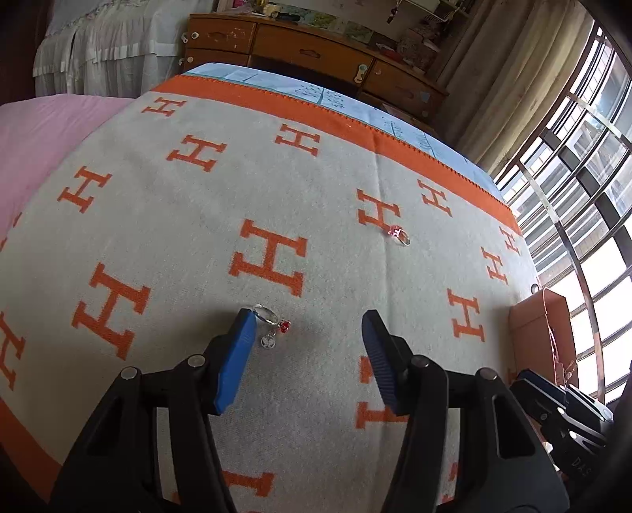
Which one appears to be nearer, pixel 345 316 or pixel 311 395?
pixel 311 395

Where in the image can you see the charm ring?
[273, 322]

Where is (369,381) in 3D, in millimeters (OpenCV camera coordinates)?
(36, 80, 125)

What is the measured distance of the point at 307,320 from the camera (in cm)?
13.7

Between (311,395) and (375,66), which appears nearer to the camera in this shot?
(311,395)

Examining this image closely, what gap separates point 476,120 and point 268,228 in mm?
861

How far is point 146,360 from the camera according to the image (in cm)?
9.5

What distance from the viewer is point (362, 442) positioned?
0.336 ft

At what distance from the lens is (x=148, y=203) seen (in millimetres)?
146

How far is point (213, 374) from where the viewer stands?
68 mm

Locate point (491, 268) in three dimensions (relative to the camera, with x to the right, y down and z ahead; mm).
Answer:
(216, 25, 229)

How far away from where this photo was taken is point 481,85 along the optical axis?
0.577m

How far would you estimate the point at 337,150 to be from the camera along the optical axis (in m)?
0.251

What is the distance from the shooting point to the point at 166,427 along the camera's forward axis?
80mm

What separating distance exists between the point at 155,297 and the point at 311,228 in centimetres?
11.6

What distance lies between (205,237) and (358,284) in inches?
4.19

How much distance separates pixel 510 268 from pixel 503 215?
144 mm

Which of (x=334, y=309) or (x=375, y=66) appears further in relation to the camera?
(x=375, y=66)
